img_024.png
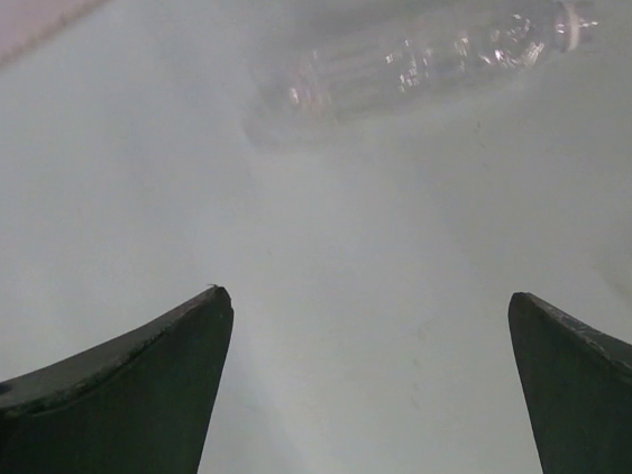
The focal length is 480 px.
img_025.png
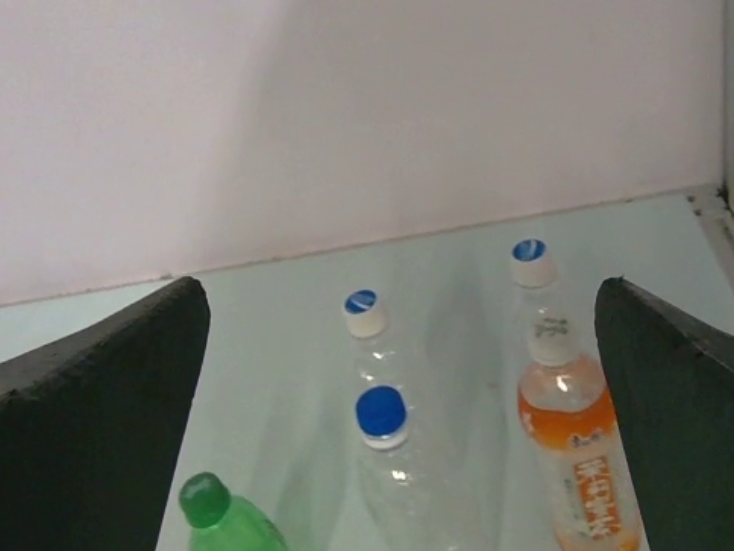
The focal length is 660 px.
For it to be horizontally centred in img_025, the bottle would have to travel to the right.
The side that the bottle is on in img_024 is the right.
